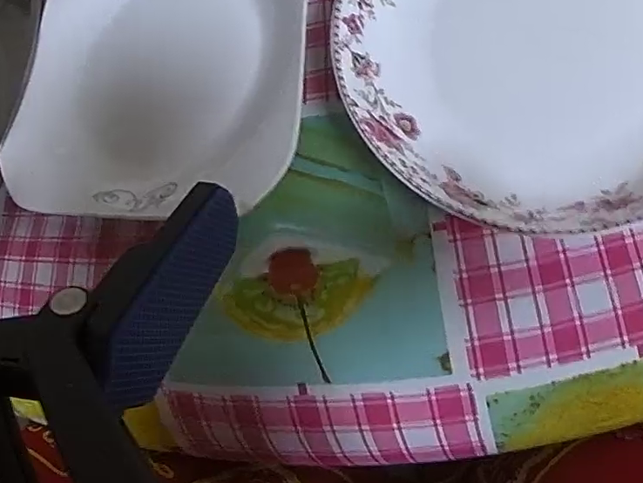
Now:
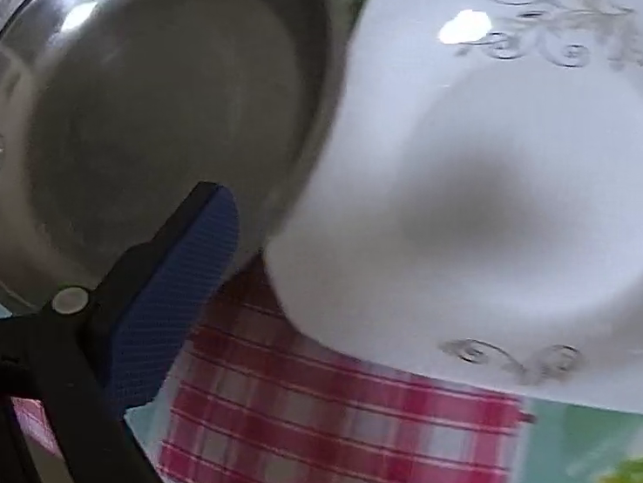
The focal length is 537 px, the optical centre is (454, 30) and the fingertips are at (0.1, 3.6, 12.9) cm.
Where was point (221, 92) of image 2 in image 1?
out of view
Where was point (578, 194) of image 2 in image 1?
[191, 71]
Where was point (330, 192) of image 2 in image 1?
[37, 117]
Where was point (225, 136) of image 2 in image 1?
out of view
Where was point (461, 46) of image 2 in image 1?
out of view
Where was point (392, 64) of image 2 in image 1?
[72, 19]
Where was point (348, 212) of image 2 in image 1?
[51, 129]
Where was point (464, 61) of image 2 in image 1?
[119, 0]
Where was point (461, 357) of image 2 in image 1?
[104, 201]
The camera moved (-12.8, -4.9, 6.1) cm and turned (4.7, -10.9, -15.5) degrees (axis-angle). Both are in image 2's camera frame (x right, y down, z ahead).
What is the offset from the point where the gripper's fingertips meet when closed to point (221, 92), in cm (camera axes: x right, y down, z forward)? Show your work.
Match in image 1: out of view, so can't triangulate
Estimated depth ≈ 22.7 cm
Right of the camera ≈ -10.6 cm
Down from the camera ≈ 2.8 cm
Offset = (right, down, depth) - fingertips = (-10.6, 2.8, 22.7) - (0.1, 3.6, 12.9) = (-10.7, -0.8, 9.8) cm
Between the fingers? no
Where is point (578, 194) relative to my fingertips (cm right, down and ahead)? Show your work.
Match in image 1: (191, 71)
Lens distortion: too large to triangulate
Estimated depth ≈ 18.7 cm
Right of the camera ≈ 4.6 cm
Down from the camera ≈ 6.0 cm
Offset = (right, down, depth) - fingertips = (4.6, 6.0, 18.7) - (0.1, 3.6, 12.9) = (4.5, 2.4, 5.8) cm
Between the fingers? no
